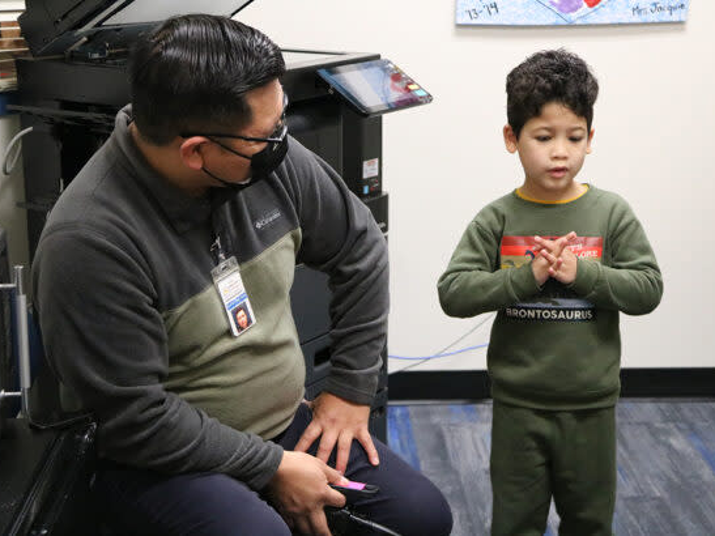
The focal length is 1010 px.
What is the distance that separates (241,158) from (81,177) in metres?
0.22

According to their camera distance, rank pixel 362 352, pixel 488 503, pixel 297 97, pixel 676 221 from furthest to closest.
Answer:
pixel 676 221 → pixel 488 503 → pixel 297 97 → pixel 362 352

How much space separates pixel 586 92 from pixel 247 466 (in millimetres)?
872

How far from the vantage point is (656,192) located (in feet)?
9.29

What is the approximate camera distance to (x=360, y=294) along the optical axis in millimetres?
1654

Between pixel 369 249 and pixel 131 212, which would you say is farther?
pixel 369 249

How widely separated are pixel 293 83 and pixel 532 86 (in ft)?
1.63

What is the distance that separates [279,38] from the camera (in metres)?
2.67

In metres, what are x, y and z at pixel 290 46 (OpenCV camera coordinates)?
(-0.18, -0.59, 2.67)

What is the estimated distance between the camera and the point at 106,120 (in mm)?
1847

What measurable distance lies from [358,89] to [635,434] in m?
1.33

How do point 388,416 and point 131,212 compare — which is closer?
point 131,212

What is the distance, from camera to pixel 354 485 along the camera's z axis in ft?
4.86

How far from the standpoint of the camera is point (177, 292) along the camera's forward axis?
1.38 m

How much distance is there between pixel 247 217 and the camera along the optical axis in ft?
4.94

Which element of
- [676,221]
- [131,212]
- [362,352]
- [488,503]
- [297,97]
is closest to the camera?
[131,212]

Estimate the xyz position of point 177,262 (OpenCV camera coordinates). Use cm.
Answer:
(-25, -1, 138)

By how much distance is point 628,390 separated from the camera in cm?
300

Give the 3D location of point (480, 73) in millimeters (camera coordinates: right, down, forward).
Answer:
(333, -527, 2727)

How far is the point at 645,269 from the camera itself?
68.7 inches

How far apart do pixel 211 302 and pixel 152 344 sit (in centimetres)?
11

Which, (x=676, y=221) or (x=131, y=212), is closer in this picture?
(x=131, y=212)

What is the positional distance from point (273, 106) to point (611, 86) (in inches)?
63.0
